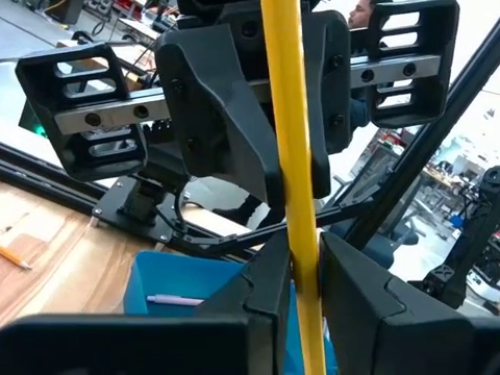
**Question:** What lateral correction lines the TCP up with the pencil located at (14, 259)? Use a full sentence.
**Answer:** The arm's lateral step to align the jaws with the pencil located at (14, 259) is 13.0 inches to the left.

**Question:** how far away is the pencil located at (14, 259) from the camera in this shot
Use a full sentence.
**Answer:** The pencil located at (14, 259) has a depth from the camera of 15.8 inches.

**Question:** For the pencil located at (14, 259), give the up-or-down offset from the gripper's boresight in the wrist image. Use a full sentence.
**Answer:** The up/down offset of the pencil located at (14, 259) from the tool axis, in the gripper frame, is 6.3 inches down.

